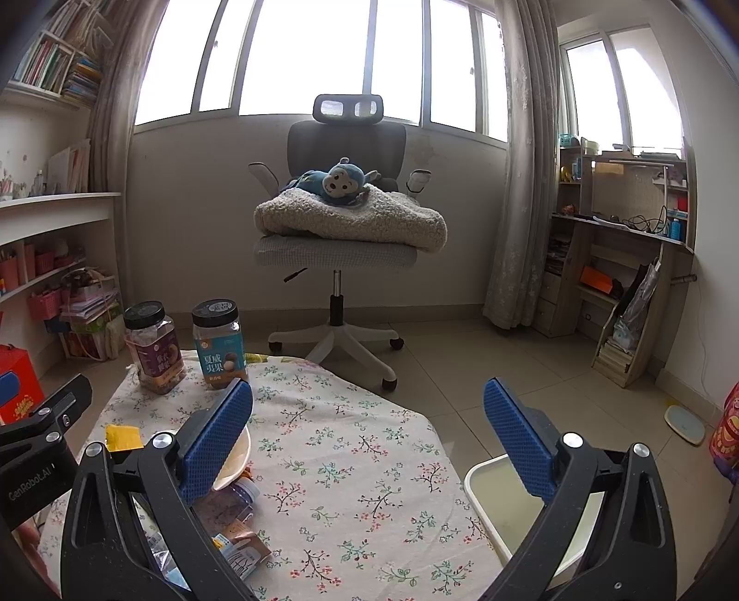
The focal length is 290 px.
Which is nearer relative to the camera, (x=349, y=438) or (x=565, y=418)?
(x=349, y=438)

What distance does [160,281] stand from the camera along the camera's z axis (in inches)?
46.52

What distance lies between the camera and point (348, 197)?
31.60 inches

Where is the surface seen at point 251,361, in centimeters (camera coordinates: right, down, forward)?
(-26.5, 13.4, 59.5)

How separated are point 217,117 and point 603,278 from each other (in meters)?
2.195

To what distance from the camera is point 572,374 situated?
3.465ft

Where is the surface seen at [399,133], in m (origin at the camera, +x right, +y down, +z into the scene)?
(0.128, -0.721, 1.067)

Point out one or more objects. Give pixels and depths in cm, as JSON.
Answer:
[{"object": "white bin", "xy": [497, 499], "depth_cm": 33.1}]

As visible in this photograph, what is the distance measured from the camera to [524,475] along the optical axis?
0.070 metres

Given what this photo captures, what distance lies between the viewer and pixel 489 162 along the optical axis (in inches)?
55.84

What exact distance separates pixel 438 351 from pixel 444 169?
3.107ft

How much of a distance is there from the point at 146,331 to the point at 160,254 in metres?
1.020

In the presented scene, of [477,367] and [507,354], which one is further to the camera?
[507,354]

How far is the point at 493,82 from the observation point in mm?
1282

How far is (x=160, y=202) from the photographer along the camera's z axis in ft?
3.481

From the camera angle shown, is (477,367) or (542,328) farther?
(542,328)

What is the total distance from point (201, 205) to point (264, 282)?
1.671 ft

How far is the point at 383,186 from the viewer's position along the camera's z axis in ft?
3.419
